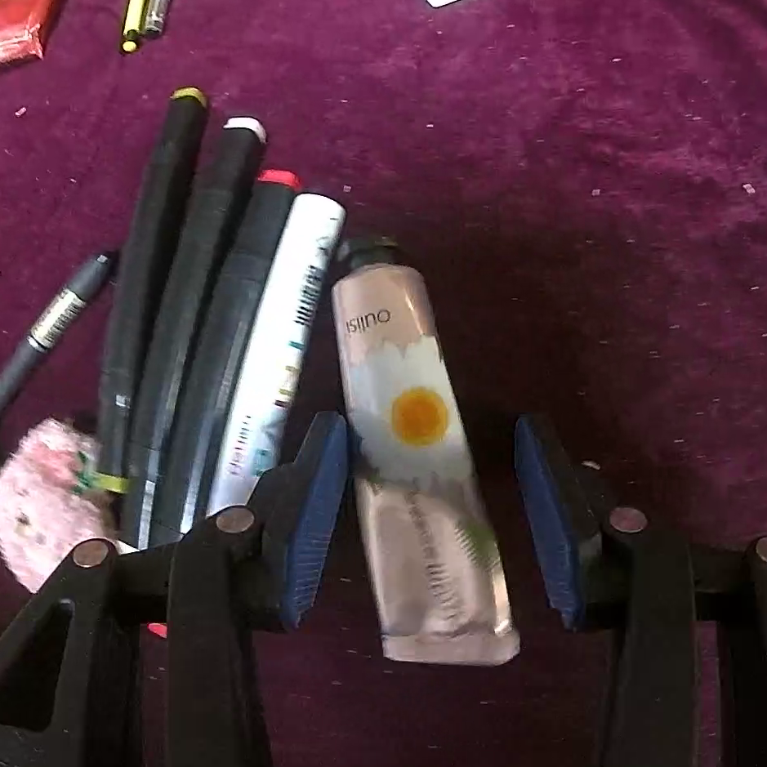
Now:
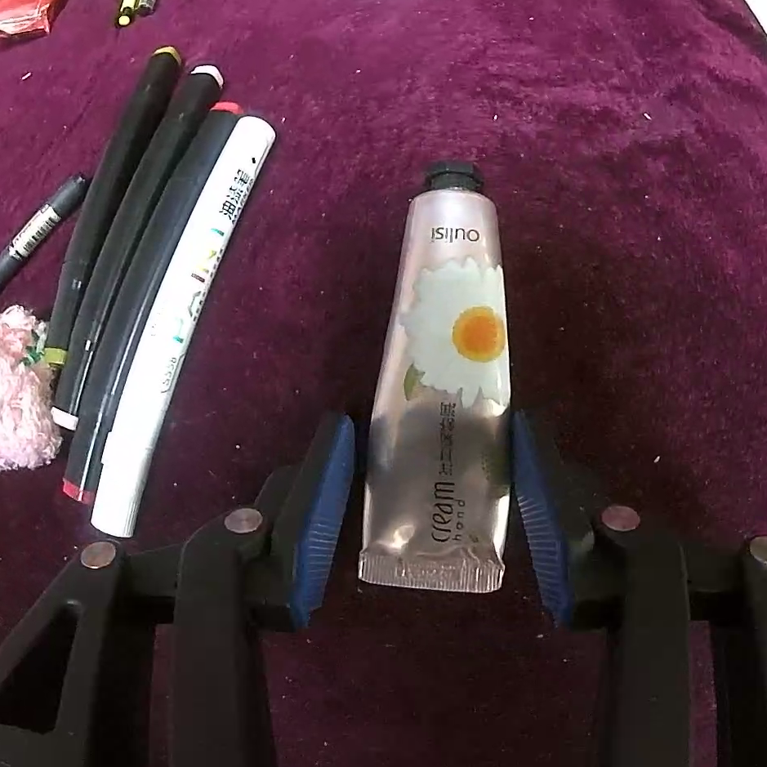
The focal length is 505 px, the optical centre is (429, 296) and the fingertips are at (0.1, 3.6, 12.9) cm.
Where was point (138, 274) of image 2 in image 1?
[199, 391]
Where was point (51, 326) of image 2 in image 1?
[100, 446]
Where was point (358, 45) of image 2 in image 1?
[425, 89]
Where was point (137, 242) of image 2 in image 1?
[192, 350]
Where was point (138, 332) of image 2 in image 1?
[210, 466]
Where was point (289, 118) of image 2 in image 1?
[356, 185]
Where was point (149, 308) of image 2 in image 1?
[219, 435]
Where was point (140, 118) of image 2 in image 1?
[168, 184]
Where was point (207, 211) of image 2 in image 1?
[275, 316]
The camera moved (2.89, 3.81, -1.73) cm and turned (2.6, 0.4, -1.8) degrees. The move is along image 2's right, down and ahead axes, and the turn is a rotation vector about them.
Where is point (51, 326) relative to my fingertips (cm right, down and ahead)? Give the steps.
Same point in image 1: (100, 446)
Lens distortion: too large to triangulate
Depth ≈ 14.0 cm
Right of the camera ≈ -13.2 cm
Down from the camera ≈ 1.0 cm
Offset = (right, down, depth) - fingertips = (-13.2, 1.0, 14.0) - (0.1, 3.6, 12.9) = (-13.3, -2.6, 1.1) cm
If I closed now, would that point be between the fingertips? no
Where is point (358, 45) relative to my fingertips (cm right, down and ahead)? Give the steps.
Same point in image 1: (425, 89)
Lens distortion: too large to triangulate
Depth ≈ 18.9 cm
Right of the camera ≈ -2.9 cm
Down from the camera ≈ -10.4 cm
Offset = (right, down, depth) - fingertips = (-2.9, -10.4, 18.9) - (0.1, 3.6, 12.9) = (-3.0, -14.0, 6.0) cm
If I closed now, would that point be between the fingertips? no
